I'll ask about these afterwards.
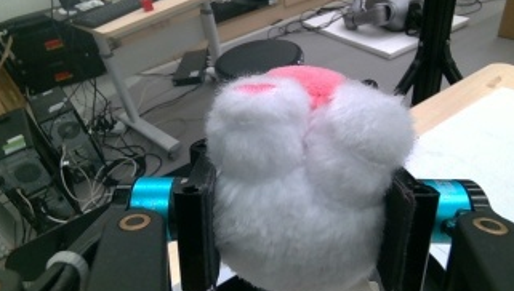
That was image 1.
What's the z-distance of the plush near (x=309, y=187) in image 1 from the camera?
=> About 0.08m.
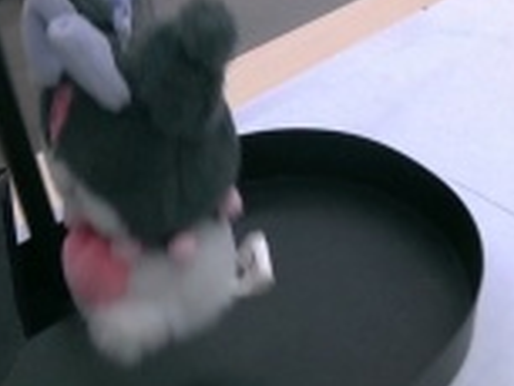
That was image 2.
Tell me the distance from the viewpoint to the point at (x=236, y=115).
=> About 0.42m.
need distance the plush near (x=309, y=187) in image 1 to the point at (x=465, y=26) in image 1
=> About 2.61m.
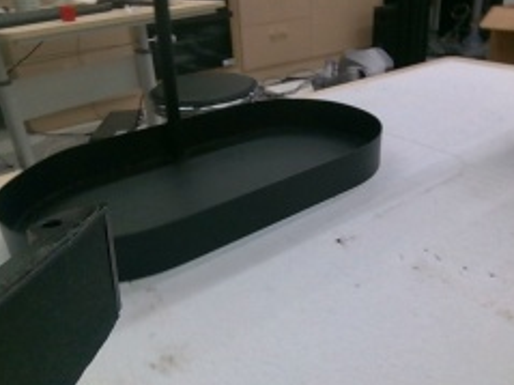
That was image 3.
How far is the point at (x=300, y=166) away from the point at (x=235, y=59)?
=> About 2.71m.
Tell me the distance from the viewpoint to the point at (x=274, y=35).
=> About 3.02m.
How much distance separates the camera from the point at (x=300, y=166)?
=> About 0.39m.
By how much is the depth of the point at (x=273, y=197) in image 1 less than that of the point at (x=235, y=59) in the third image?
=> 2.89m.
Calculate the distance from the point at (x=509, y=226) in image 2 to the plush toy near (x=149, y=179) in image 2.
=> About 0.19m.
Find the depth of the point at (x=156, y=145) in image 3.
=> About 0.41m.
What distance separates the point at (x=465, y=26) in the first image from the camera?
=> About 2.20m.
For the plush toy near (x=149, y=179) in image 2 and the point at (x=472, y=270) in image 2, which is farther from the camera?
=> The point at (x=472, y=270) in image 2.
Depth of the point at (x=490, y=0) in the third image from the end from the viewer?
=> About 2.45m.
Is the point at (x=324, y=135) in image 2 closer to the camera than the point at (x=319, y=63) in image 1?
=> Yes.
